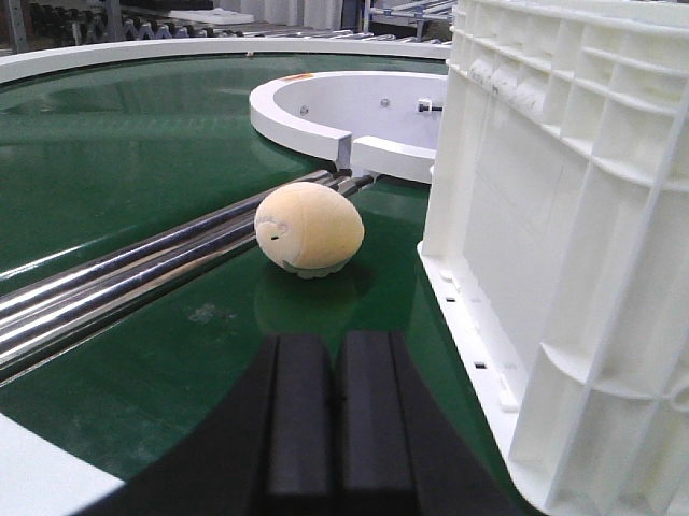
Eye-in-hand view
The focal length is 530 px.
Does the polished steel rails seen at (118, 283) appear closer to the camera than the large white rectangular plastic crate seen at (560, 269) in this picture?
no
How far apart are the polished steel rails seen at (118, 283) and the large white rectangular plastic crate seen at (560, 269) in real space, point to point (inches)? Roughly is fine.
13 in or so.
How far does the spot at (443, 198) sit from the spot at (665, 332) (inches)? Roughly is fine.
approx 10 in
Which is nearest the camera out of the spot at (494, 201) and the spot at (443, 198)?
That would be the spot at (494, 201).
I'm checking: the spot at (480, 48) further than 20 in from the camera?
no
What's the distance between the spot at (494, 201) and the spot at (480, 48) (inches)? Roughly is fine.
4 in
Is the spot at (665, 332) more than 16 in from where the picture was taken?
no
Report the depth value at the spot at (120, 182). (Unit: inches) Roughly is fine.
About 24 in.
